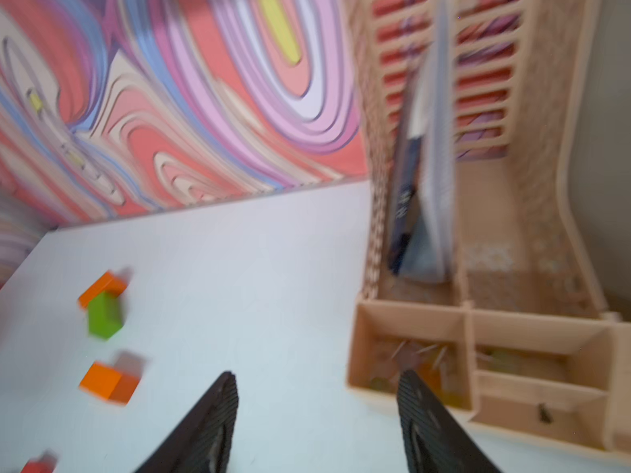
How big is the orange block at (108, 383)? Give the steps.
Physical size ≈ 6.4 cm
Edges: (85, 374), (132, 393)
Size in pixels = √((132 - 85)² + (393 - 374)²) = 51 px
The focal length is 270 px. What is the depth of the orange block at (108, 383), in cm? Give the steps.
Distance from the camera = focal length · physical size / size in pixels = 270 · 6.4 / 51 = 33.9 cm
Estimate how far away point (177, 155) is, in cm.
51.0
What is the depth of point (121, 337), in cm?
40.3
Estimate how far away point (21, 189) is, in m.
0.615
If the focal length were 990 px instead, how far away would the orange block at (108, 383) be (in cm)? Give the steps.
Distance from the camera = focal length · physical size / size in pixels = 990 · 6.4 / 51 = 124.2 cm
